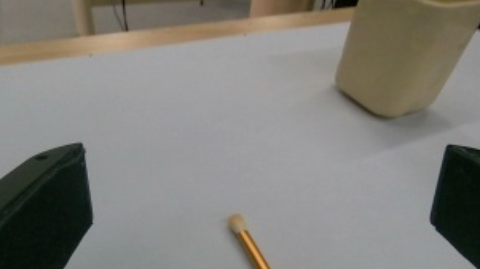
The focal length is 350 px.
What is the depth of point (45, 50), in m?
0.426
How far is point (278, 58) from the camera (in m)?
0.423
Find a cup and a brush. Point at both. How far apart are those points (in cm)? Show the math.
Cup: pixel (418, 13), depth ≈ 27.2 cm
Brush: pixel (238, 223), depth ≈ 22.0 cm
Gap in the image plane ≈ 21.2 cm
Depth gap = 27.2 - 22.0 = 5.2 cm
Distance = √(gap in the image plane² + depth gap²) = √(21.2² + 5.2²) = 21.8 cm
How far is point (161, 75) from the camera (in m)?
0.365
